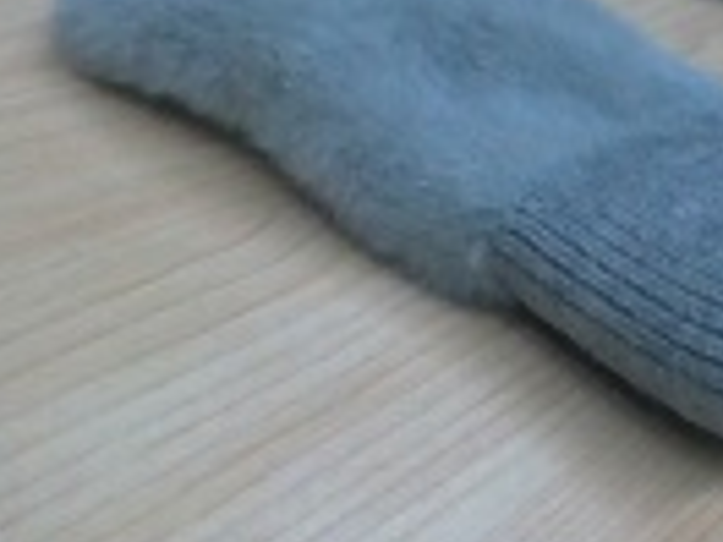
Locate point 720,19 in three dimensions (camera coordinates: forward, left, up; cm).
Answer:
(35.9, -11.0, 7.7)

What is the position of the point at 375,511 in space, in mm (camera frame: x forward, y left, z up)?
(186, -2, -38)

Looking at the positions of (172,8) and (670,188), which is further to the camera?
(172,8)

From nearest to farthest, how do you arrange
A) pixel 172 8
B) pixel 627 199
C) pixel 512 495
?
pixel 512 495 < pixel 627 199 < pixel 172 8

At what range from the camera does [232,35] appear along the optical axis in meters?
0.266

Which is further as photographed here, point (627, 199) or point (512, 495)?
point (627, 199)

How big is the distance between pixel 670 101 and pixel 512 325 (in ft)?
0.239

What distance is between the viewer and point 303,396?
0.207 m

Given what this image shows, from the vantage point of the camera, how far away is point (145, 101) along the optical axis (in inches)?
11.48

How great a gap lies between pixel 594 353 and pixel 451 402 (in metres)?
0.027

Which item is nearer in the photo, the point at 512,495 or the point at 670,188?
the point at 512,495

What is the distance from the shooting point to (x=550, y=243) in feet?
0.700

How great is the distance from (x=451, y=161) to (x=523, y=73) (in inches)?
1.46

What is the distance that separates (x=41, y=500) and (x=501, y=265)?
9.1 centimetres

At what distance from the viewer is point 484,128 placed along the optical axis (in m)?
0.243

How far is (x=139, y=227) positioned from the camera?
0.248 metres

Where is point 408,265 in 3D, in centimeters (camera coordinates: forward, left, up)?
(23.8, -1.0, 0.1)

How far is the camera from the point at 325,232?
0.249m

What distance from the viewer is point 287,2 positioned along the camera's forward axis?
27.2 cm

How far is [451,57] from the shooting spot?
26.0 cm

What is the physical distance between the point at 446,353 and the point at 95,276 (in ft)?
0.227

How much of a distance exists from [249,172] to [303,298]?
48 millimetres

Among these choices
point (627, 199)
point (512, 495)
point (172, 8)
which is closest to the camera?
point (512, 495)
